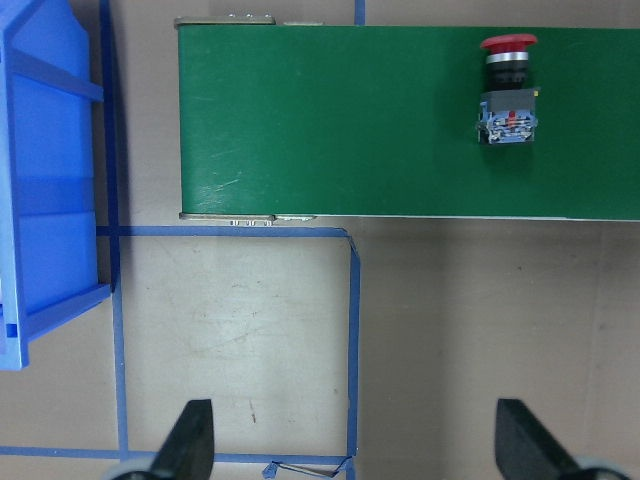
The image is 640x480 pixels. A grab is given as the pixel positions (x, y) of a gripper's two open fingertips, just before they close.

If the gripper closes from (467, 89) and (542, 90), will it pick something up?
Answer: Yes

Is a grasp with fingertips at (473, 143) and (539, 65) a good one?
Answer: Yes

